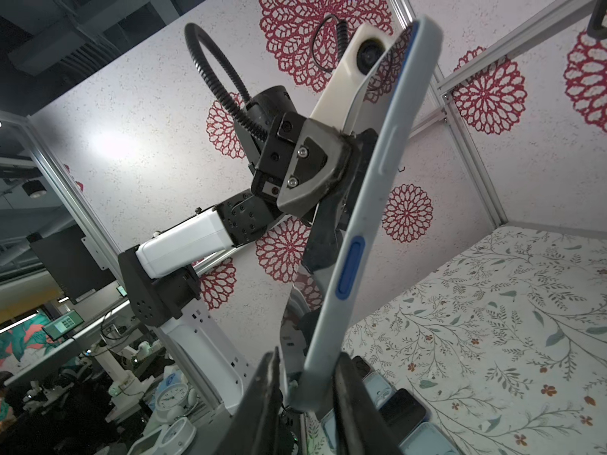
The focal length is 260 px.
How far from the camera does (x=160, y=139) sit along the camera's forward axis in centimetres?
71.1

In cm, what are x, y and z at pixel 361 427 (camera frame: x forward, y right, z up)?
(6.2, 1.4, -4.5)

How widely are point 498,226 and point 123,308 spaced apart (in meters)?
1.237

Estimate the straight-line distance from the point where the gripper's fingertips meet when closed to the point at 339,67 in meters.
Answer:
0.189

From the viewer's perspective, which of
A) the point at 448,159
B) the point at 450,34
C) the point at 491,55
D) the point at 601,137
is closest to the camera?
the point at 601,137

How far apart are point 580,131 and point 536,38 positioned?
189 millimetres

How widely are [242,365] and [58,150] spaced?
0.745m

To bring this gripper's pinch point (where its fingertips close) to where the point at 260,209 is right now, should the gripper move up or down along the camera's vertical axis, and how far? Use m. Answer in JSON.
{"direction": "up", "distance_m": 0.068}

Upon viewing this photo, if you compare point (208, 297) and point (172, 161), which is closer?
point (172, 161)

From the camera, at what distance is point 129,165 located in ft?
2.345

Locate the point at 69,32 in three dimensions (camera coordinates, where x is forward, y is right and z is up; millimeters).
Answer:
(2003, -1843, 1449)

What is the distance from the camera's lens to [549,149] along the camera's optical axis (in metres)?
0.554

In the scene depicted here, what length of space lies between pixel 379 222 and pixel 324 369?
49 mm

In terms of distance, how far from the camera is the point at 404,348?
0.559m

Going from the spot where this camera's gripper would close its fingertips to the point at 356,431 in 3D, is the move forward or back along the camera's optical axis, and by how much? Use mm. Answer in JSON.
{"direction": "back", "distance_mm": 34}

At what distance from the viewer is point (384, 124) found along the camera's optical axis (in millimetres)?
84

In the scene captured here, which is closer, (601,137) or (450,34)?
(601,137)

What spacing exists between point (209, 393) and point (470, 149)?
104.7 cm

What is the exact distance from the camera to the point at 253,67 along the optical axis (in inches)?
27.81

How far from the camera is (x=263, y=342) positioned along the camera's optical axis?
805 millimetres

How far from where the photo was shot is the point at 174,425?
2.396ft

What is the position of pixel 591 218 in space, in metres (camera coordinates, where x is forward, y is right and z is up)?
(0.546, 0.634, 0.018)

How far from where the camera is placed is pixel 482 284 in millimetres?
587

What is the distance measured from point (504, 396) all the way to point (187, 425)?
29.54 inches

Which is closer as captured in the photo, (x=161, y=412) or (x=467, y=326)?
(x=467, y=326)

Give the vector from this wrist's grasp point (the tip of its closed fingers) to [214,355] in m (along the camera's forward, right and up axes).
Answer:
(0.339, -0.150, -0.152)

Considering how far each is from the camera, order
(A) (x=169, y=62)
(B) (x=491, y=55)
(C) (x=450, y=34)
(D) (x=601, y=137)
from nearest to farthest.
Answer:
(D) (x=601, y=137), (B) (x=491, y=55), (C) (x=450, y=34), (A) (x=169, y=62)
